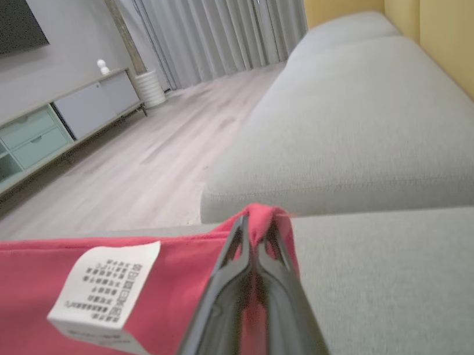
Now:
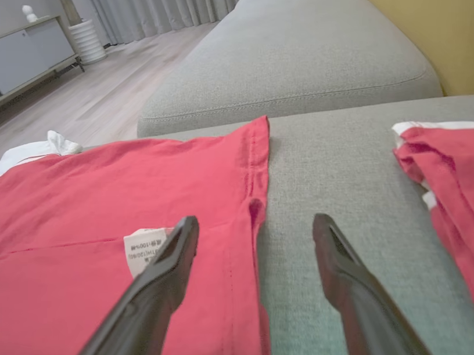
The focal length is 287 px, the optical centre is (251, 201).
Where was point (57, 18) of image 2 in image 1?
[126, 70]
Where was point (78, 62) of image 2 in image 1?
[141, 106]
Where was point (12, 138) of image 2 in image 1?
[83, 180]
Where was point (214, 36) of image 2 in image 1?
[271, 101]
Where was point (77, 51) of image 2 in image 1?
[141, 98]
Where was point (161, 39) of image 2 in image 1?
[216, 83]
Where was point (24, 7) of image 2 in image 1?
[99, 62]
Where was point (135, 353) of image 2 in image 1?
on the gripper
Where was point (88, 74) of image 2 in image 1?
[150, 118]
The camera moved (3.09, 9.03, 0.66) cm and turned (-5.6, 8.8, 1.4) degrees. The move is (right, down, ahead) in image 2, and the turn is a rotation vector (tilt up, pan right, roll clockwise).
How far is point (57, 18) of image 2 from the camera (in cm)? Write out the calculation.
Match in image 1: (126, 70)
Lens distortion: too large to triangulate
Depth ~ 237.6 cm
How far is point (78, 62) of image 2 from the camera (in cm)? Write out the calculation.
Match in image 1: (141, 106)
Lens distortion: small
With the camera's turn undone = (141, 106) rotated by (5.6, -8.8, -1.4) degrees = (78, 68)
Parallax in y = 68 - 62 = 6 px, too small to triangulate
Depth ~ 260.4 cm
